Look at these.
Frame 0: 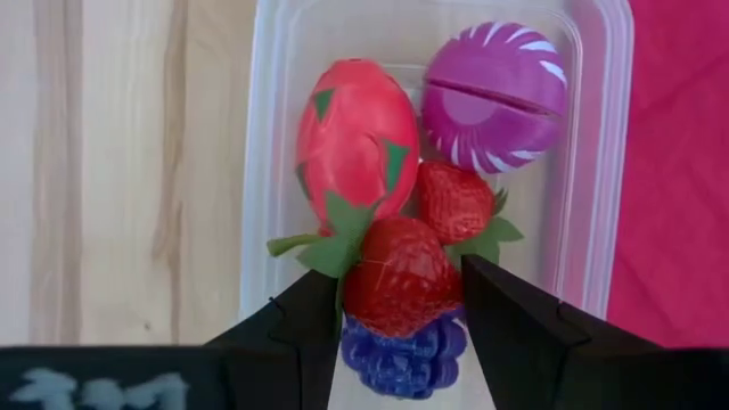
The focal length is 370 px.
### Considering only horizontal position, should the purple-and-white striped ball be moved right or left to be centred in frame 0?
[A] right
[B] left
B

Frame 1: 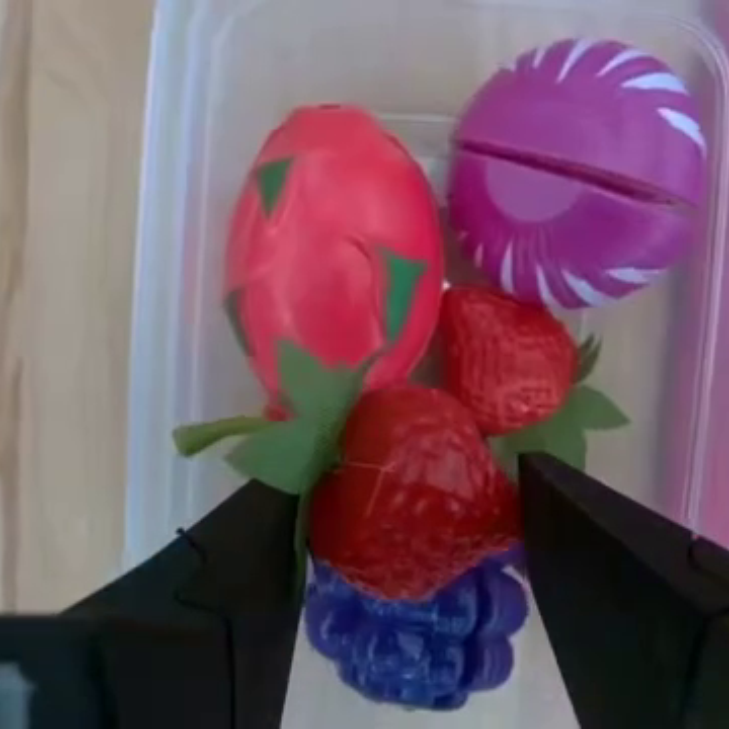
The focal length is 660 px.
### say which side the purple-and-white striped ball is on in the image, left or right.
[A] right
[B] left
A

